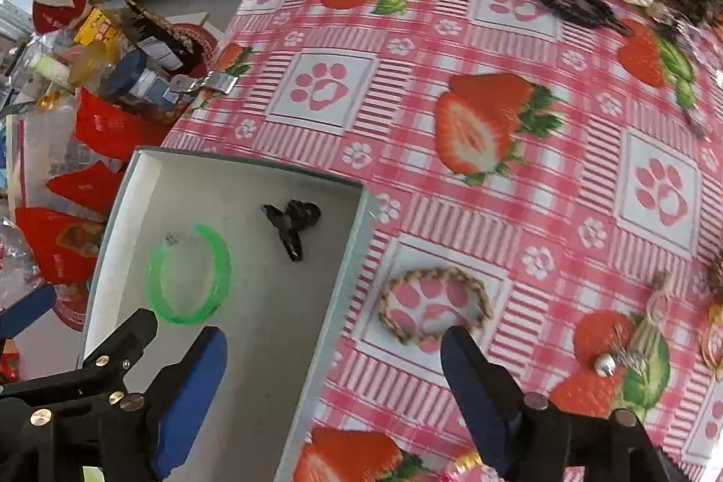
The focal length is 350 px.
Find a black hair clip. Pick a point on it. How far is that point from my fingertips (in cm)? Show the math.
Where the fingertips would meet: pixel (335, 338), depth ≈ 12.9 cm
Black hair clip: pixel (299, 215), depth ≈ 20.2 cm
Forward = object depth − fingertip depth = 20.2 − 12.9 = 7.3 cm
Right of the fingertips ≈ -2.0 cm
Down from the fingertips ≈ -5.2 cm
Total distance = √(forward² + right² + down²) = √(7.3² + (-2.0)² + (-5.2)²) = 9.2 cm
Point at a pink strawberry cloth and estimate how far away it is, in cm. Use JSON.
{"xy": [606, 195], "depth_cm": 15.9}
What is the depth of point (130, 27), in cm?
45.3
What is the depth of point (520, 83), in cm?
18.8
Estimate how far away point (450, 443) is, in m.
0.168
